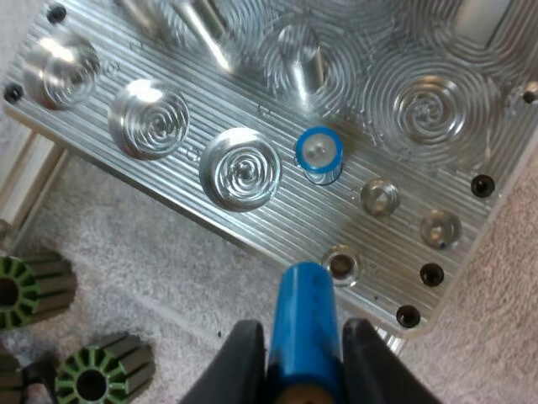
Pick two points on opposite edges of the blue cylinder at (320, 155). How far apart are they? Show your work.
Actual size ~ 1.8 cm
Edges: (296, 155), (342, 155)
Size in the image = 342 - 296 = 46 px
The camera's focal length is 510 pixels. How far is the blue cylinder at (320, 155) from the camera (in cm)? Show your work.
Depth = focal length * actual size / size in the image = 510 * 1.8 / 46 = 20.0 cm
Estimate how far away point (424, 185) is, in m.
0.237
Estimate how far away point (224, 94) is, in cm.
25.0
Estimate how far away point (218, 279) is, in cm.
30.4
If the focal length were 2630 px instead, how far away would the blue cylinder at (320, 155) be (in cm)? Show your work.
Depth = focal length * actual size / size in the image = 2630 * 1.8 / 46 = 102.9 cm
